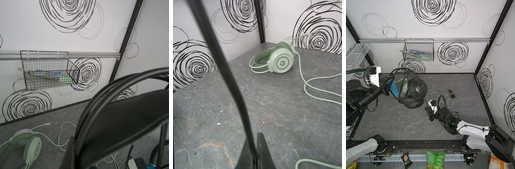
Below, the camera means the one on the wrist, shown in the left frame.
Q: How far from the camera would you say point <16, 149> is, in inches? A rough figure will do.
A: 18 inches
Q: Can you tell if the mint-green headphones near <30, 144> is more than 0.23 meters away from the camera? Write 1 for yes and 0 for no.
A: 1
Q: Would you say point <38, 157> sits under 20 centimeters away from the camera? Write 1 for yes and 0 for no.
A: 0
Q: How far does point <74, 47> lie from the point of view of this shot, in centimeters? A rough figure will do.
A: 62 centimeters
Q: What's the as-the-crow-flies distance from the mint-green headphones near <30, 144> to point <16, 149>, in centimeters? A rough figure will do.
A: 14 centimeters
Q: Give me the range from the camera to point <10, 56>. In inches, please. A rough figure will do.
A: 17 inches
